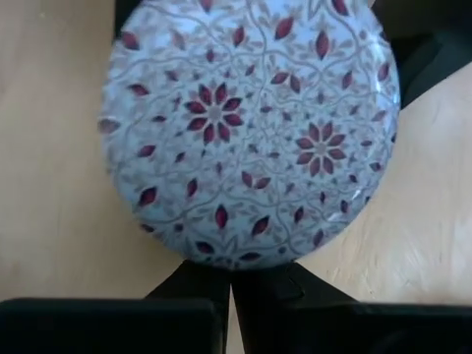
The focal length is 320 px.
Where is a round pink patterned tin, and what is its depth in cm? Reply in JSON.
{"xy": [252, 97], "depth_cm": 6.8}
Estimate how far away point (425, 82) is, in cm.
8.8
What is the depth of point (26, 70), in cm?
10.6
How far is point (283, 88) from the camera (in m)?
0.068
